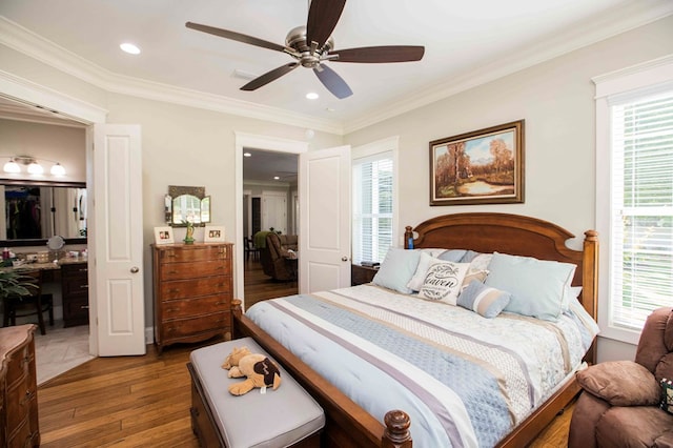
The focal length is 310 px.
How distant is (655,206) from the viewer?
2119 millimetres

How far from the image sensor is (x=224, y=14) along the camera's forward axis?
2.20 metres

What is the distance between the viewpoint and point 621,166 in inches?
89.0

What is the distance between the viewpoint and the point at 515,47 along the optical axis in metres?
2.65

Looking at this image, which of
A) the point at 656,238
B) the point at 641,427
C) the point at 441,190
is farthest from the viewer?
the point at 441,190

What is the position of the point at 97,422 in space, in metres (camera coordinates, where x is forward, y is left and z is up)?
(2.14, 1.64, -1.36)

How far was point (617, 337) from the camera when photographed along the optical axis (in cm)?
227

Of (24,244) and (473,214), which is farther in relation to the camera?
(24,244)

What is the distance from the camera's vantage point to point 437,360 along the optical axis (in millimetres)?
1505

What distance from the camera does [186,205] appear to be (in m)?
3.64

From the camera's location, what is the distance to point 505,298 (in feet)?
7.18

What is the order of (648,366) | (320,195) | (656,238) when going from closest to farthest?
(648,366), (656,238), (320,195)

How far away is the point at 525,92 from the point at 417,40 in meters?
1.09

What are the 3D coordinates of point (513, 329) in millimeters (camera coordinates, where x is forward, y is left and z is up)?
(1900, -1080, -644)

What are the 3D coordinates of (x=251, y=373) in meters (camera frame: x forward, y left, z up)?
(1.53, 0.41, -0.73)

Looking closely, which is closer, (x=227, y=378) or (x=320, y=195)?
(x=227, y=378)

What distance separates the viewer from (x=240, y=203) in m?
4.00

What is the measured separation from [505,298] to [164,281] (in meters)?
3.09

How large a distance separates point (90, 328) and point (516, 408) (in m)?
3.78

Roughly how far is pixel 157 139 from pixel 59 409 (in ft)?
8.53

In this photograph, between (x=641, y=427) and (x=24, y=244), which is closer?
(x=641, y=427)

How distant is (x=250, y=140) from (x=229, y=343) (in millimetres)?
2796

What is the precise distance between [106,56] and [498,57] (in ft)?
11.5
